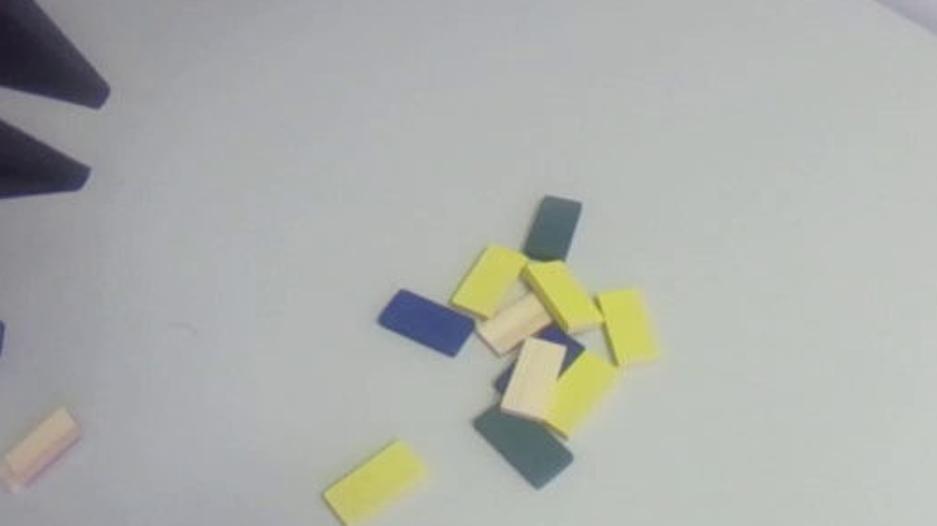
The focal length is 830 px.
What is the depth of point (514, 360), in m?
0.384
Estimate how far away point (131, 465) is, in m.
0.347
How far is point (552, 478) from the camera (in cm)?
35.3
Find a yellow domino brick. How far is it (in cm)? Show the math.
Location: (393, 469)
Opposite edges: (335, 512), (414, 456)
Apparent size = sqrt((414 - 335)**2 + (512 - 456)**2) = 97 px
Actual size ~ 4.2 cm
Distance = focal length * actual size / apparent size = 830 * 4.2 / 97 = 35.9 cm
